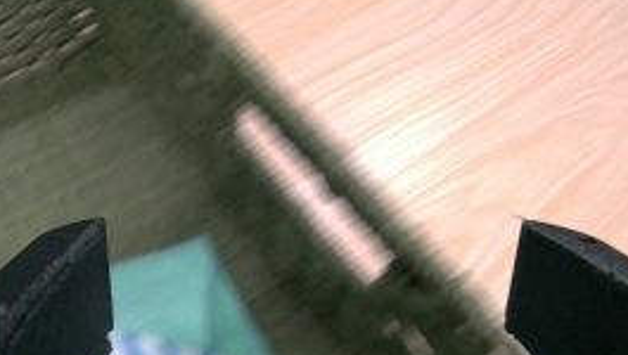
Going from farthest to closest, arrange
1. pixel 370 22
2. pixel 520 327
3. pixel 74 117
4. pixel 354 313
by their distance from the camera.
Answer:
1. pixel 370 22
2. pixel 74 117
3. pixel 354 313
4. pixel 520 327

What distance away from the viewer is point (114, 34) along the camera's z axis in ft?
0.899

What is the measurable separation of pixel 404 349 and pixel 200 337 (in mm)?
83

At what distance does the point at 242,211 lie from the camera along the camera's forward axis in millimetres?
254

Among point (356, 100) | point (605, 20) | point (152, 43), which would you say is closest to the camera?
point (152, 43)

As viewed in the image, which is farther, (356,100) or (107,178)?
(356,100)

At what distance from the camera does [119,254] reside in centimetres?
24.7

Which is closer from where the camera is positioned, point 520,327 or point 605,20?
point 520,327

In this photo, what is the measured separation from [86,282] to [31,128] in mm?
232

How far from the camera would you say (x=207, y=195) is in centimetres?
27.1

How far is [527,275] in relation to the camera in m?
0.097

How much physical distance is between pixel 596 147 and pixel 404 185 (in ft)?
0.424

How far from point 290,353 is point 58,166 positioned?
0.158 meters

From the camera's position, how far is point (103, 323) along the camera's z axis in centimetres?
8.9

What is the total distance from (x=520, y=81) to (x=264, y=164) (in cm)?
22.2

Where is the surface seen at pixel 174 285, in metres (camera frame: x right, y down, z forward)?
(-0.062, 0.048, 0.220)

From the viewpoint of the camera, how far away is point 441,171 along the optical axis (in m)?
0.306

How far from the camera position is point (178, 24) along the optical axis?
19.3 centimetres

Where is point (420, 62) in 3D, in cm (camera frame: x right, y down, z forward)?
(6.9, -7.5, 35.2)

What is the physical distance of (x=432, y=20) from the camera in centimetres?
37.7

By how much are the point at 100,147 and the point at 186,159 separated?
48 mm

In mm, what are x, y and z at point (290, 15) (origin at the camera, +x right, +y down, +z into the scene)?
(-17, -110, 358)

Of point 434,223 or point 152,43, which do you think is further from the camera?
point 434,223
